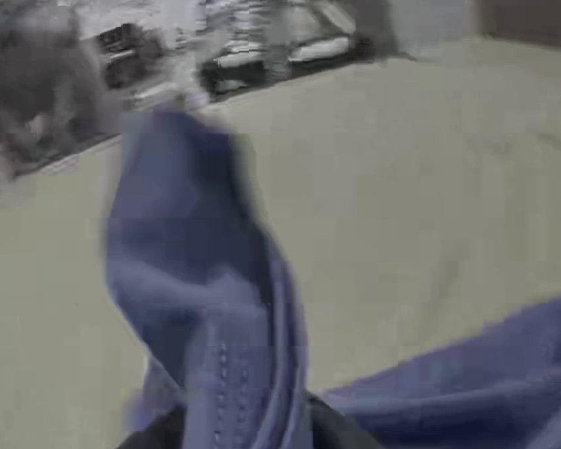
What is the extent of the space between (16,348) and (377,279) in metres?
0.358

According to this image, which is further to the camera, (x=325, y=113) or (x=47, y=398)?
(x=325, y=113)

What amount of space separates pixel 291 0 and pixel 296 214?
3.102 m

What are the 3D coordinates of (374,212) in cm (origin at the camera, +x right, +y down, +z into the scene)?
(9.7, -1.2, 38.7)

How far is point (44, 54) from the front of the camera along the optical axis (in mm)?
922

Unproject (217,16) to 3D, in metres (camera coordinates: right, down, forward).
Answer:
(-0.578, -2.016, 3.287)

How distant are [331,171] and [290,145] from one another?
0.463 ft

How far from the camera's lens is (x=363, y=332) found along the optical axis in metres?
0.258

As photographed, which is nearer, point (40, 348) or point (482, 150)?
point (40, 348)

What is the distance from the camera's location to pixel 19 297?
1.304 feet

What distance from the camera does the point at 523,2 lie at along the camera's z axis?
856 mm

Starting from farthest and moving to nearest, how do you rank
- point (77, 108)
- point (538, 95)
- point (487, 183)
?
point (77, 108)
point (538, 95)
point (487, 183)

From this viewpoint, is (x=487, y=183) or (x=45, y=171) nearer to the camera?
(x=487, y=183)

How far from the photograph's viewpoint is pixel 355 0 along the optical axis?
126.56 inches

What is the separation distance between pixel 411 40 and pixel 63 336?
341.6cm

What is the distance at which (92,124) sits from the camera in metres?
1.160

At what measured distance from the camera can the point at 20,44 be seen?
2.811 feet

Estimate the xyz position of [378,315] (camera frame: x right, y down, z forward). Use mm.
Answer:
(72, 66, 267)

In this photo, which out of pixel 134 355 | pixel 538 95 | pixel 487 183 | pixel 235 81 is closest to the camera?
pixel 134 355

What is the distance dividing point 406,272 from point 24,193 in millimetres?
918

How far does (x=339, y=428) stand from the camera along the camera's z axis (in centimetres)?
8.0

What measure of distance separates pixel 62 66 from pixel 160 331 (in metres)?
1.216

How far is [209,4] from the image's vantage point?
3230 mm
